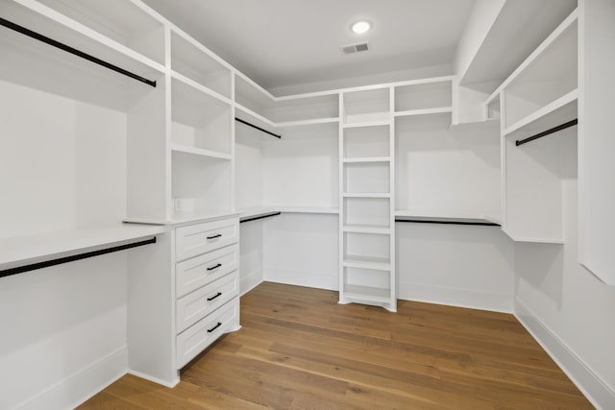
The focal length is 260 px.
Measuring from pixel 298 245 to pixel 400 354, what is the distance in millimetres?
1752

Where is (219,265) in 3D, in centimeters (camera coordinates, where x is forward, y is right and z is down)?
(203, -69, 47)

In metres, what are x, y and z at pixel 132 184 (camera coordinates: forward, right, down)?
(1.78, -1.20, -0.14)

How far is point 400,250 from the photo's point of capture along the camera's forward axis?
9.81ft

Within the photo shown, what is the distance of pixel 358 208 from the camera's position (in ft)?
10.2

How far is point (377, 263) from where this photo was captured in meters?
2.81

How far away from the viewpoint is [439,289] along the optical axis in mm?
2852

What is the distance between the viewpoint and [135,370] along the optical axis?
5.80 ft

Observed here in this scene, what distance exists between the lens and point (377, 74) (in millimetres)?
3010

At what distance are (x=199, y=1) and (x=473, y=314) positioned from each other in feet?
11.9

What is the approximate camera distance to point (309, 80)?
3.20 m

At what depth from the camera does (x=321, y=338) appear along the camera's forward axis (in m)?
2.19

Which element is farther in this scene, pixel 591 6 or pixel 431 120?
pixel 431 120

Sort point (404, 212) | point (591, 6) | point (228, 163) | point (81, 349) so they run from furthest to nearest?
point (404, 212) → point (228, 163) → point (81, 349) → point (591, 6)

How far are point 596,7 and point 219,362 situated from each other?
2778mm

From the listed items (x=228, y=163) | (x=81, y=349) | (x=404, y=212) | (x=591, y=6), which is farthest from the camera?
(x=404, y=212)

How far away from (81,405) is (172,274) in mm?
876

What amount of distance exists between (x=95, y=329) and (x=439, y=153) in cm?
328

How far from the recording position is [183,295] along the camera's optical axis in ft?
5.58

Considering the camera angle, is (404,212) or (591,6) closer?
(591,6)

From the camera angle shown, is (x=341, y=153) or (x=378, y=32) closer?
(x=378, y=32)

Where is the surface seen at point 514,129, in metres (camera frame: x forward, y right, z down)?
(1.85, 1.48, -0.54)

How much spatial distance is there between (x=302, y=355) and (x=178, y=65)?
98.9 inches
